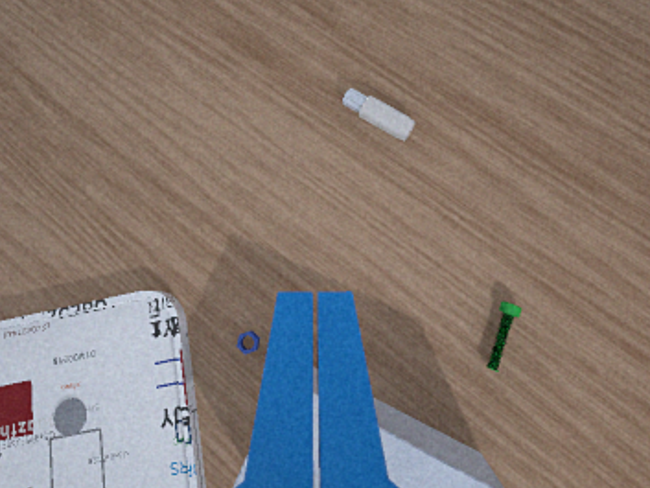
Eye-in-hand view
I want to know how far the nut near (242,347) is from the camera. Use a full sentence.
The distance from the camera to the nut near (242,347) comes out to 13.0 in.
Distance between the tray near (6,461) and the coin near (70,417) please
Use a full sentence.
The distance separating the tray near (6,461) and the coin near (70,417) is roughly 2.0 in.
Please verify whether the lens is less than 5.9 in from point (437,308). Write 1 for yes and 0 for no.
0
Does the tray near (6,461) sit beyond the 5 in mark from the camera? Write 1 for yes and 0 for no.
1
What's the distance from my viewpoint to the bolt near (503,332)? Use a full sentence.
Along the camera's viewing axis, the bolt near (503,332) is 12.3 in out.
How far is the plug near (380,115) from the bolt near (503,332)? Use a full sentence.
The plug near (380,115) and the bolt near (503,332) sit about 6.2 in from each other.
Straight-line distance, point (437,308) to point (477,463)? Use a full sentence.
The vector from point (437,308) to point (477,463) has a length of 3.4 in.
